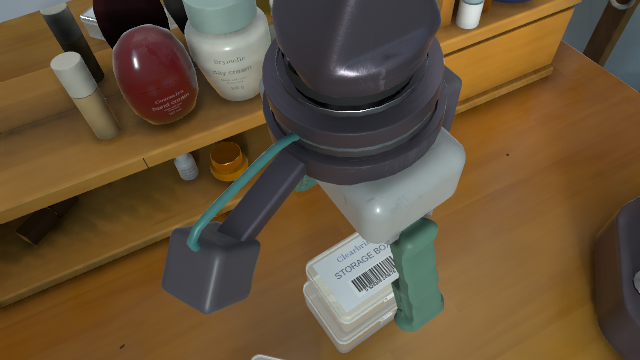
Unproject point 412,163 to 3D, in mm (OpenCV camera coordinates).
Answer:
(33, -6, 160)

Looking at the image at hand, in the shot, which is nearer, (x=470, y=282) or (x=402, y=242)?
(x=402, y=242)

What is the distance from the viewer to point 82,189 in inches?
13.91

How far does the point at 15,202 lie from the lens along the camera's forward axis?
0.34 metres

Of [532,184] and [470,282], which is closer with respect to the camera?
[470,282]

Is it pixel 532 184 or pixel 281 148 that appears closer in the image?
pixel 281 148

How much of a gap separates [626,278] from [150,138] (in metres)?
0.39

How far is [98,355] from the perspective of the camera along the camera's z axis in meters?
0.37

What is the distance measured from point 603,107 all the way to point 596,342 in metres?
0.28

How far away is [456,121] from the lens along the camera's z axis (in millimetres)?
509

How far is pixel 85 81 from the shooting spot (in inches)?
12.91

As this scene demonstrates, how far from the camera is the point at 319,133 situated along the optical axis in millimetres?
142

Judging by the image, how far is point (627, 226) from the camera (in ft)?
1.19

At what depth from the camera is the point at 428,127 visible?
156 millimetres

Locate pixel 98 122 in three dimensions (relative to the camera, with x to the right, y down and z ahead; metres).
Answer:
(-0.177, -0.046, 0.355)

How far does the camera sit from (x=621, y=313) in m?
0.33

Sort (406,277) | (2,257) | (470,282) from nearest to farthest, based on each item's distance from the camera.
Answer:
(406,277) → (470,282) → (2,257)

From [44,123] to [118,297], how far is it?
16.6 cm

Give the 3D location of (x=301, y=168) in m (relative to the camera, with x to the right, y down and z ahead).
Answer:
(-0.007, -0.004, 0.158)

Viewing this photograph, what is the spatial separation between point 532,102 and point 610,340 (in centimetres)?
27.8

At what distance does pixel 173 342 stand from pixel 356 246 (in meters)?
0.17

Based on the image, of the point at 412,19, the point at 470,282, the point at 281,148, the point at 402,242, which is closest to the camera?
the point at 412,19

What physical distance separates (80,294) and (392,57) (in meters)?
0.39
